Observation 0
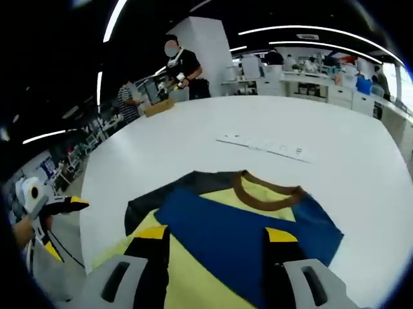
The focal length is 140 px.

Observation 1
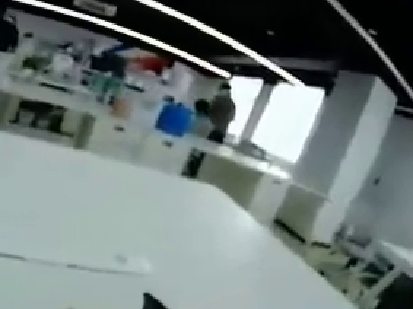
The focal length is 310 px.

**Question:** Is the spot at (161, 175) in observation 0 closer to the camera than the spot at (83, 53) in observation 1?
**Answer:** Yep.

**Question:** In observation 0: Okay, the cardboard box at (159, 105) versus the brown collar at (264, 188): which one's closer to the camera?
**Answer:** The brown collar.

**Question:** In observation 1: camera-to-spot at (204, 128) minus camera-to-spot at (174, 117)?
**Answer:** 49.0 inches.

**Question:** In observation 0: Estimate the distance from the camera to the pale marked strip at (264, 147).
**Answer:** 13.8 inches.

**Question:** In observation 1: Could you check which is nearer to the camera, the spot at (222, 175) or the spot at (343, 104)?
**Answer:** The spot at (222, 175).

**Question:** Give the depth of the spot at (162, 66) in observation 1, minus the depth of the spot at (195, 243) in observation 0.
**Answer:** 244.1 inches.

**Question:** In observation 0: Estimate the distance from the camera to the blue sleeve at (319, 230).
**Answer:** 5.6 inches.

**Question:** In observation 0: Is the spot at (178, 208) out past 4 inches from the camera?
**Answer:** Yep.

